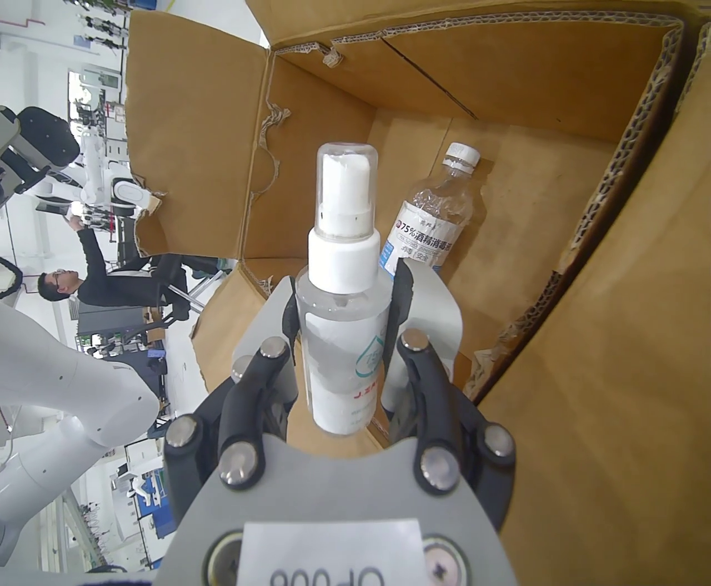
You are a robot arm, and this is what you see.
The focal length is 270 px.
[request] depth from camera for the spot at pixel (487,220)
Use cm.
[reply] Estimated at 25.6 centimeters.
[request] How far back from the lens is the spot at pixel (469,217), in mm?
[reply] Close to 252 millimeters.
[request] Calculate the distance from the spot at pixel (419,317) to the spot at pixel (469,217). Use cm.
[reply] Somewhere around 20.2 centimeters.
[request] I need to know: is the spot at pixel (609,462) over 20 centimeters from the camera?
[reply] nope
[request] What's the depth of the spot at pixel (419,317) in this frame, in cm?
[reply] I'd estimate 9.0 centimeters.
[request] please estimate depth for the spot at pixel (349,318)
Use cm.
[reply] Close to 9.3 centimeters.
